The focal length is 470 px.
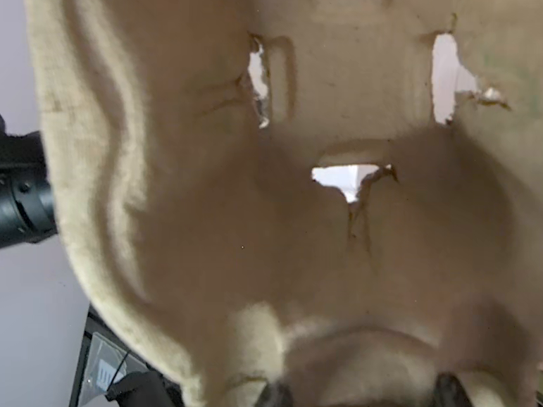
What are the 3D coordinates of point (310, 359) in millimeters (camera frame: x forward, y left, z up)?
(97, -8, -28)

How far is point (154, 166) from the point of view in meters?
0.09

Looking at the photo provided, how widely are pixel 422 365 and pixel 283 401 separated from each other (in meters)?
0.03

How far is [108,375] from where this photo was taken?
33.91 inches

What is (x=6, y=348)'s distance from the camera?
2.749ft

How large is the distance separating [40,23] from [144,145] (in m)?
0.02

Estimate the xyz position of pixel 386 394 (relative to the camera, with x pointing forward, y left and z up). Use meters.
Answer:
(0.096, -0.023, -0.035)

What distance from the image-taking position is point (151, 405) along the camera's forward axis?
1.861ft

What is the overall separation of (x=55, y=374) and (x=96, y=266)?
2.955 ft

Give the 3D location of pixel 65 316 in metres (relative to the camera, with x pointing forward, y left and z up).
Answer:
(0.891, 0.323, -0.163)

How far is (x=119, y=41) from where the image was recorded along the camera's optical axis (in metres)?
0.08

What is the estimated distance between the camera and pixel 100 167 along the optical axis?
0.09m

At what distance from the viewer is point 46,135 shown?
8.6 centimetres

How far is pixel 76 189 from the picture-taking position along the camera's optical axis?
8.9cm

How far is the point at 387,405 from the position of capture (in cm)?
9.7
